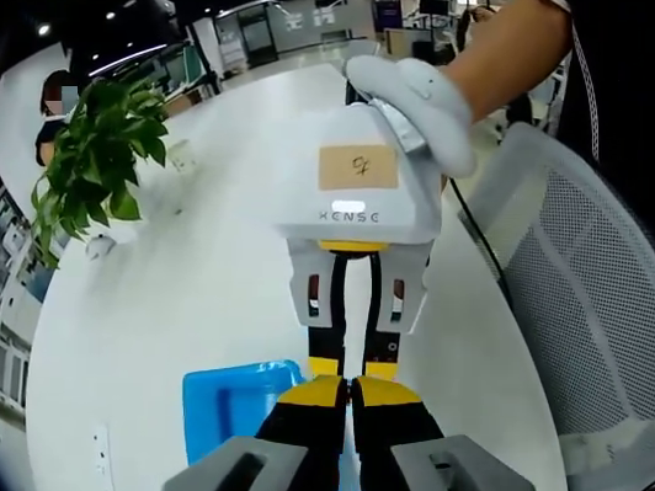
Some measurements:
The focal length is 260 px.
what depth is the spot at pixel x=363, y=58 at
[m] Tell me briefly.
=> About 0.079 m.
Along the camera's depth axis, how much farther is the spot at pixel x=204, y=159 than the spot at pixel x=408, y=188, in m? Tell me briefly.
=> Estimated 0.539 m.
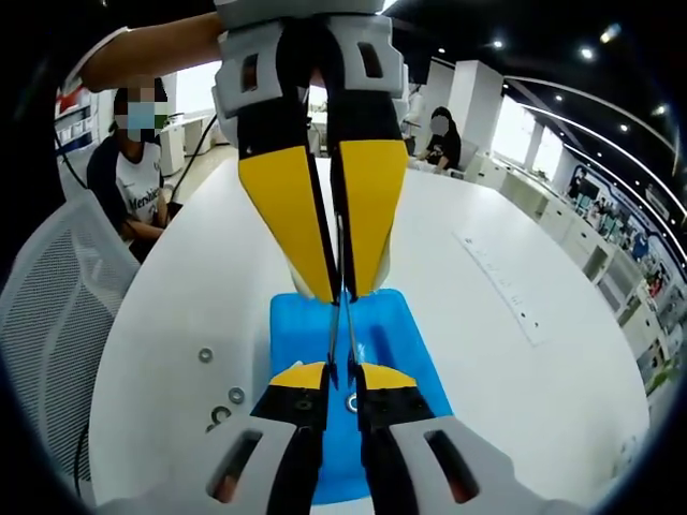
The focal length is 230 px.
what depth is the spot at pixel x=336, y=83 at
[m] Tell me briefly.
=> About 0.061 m.
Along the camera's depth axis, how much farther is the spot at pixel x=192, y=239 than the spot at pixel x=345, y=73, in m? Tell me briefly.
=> Estimated 0.244 m.
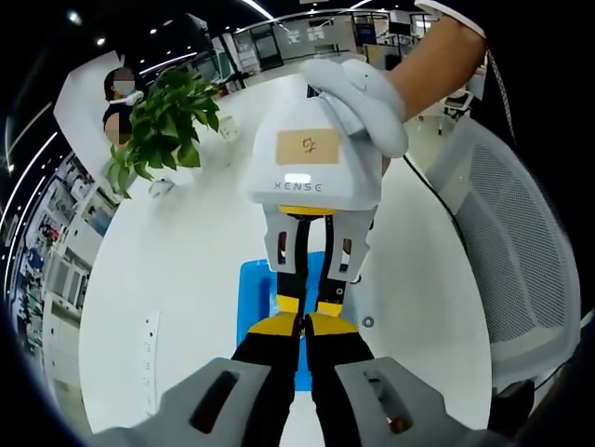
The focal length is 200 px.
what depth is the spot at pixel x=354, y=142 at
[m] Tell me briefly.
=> About 0.078 m.
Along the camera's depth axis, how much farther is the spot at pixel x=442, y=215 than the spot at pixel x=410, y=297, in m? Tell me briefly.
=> Estimated 0.057 m.
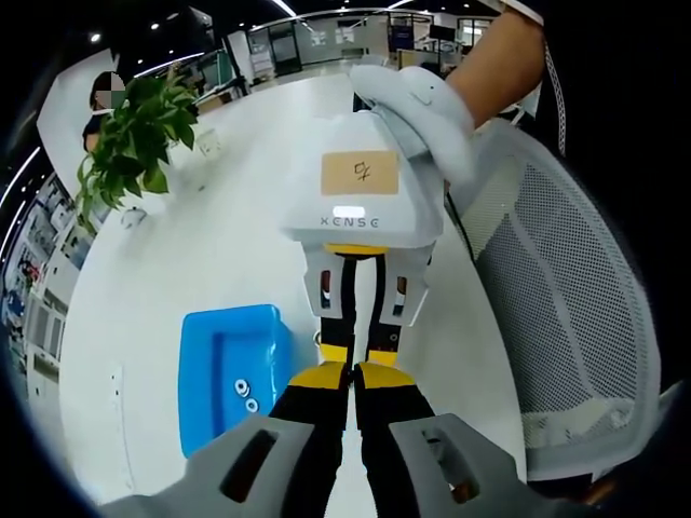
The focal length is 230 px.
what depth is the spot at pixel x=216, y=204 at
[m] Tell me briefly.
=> About 0.395 m.
